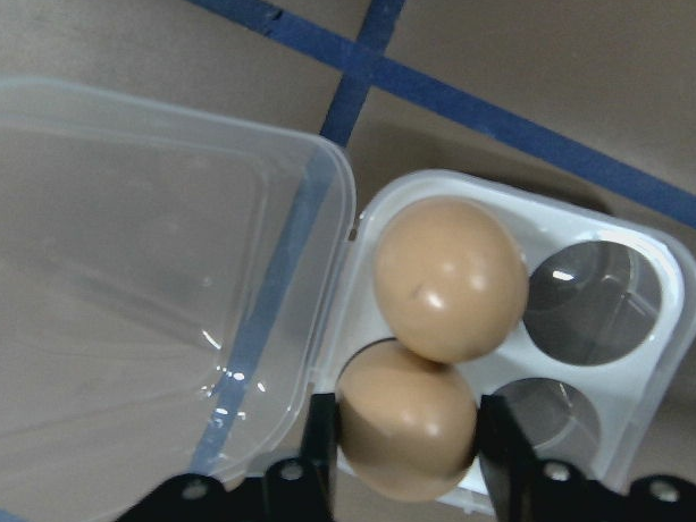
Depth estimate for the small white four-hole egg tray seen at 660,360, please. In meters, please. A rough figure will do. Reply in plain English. Measured from the camera, the small white four-hole egg tray seen at 660,360 is 0.16 meters away.
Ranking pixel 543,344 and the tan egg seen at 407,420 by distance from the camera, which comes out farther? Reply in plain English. Comparing how far pixel 543,344 and the tan egg seen at 407,420 are from the camera, the farther is pixel 543,344.
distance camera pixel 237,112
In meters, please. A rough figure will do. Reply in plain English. The estimated depth of pixel 237,112 from the camera is 0.18 meters.
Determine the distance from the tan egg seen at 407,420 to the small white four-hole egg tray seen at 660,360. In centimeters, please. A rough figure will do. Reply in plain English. Taking depth into account, the tan egg seen at 407,420 and the small white four-hole egg tray seen at 660,360 are 8 centimeters apart.
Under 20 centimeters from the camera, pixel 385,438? yes
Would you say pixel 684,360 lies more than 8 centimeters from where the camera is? yes
